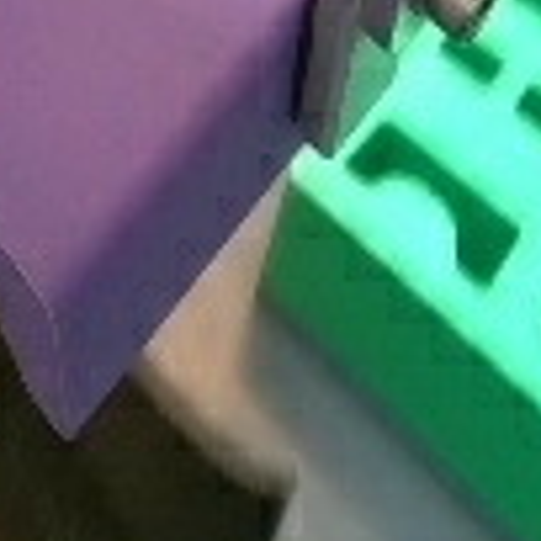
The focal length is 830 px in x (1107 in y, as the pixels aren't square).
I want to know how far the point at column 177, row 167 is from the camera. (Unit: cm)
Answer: 10.9 centimetres.
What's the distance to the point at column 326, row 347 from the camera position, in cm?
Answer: 33.6 centimetres.
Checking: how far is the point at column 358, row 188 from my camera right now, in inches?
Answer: 12.4 inches.
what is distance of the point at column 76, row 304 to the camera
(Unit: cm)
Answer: 10.2 centimetres.
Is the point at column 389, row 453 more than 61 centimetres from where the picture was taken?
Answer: No.
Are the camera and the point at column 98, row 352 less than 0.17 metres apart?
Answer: Yes.
